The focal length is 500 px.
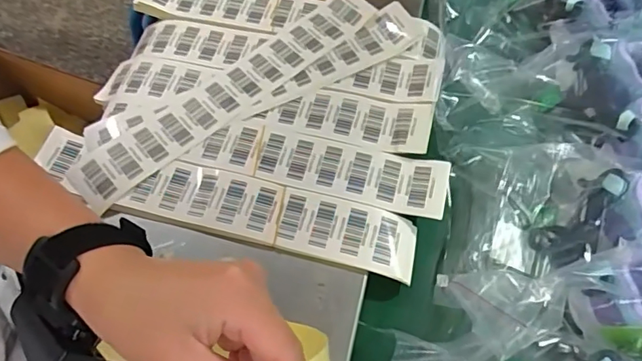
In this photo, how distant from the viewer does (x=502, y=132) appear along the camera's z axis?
435 mm

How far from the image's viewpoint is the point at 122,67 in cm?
49.5

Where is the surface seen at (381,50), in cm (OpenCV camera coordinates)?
(5.8, -12.4, 48.0)

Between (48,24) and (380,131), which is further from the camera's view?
(48,24)

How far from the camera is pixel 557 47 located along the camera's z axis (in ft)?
1.516

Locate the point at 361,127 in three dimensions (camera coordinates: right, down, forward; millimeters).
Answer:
(35, -47, 441)

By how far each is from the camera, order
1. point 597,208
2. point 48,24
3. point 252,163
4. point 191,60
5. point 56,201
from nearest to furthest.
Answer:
point 56,201, point 597,208, point 252,163, point 191,60, point 48,24

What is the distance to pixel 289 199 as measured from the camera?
409 mm

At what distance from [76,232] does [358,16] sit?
1.079ft

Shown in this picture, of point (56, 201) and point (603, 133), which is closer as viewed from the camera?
point (56, 201)

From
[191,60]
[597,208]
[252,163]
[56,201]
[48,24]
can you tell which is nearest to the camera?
[56,201]

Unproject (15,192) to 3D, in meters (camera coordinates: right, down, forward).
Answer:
(-0.190, 0.008, 0.312)

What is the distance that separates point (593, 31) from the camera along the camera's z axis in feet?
1.442

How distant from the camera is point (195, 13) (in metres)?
0.516

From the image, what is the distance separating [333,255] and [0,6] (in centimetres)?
147.7

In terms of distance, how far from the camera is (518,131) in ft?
1.431

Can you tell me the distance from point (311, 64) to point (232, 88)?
0.255 ft

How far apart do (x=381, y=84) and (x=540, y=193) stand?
0.169 meters

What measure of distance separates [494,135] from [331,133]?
14.1 centimetres

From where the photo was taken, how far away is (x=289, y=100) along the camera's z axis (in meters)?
0.458

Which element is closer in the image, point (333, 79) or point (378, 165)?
point (378, 165)

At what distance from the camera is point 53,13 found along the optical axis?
1.436 metres

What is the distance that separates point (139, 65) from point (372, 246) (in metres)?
0.288
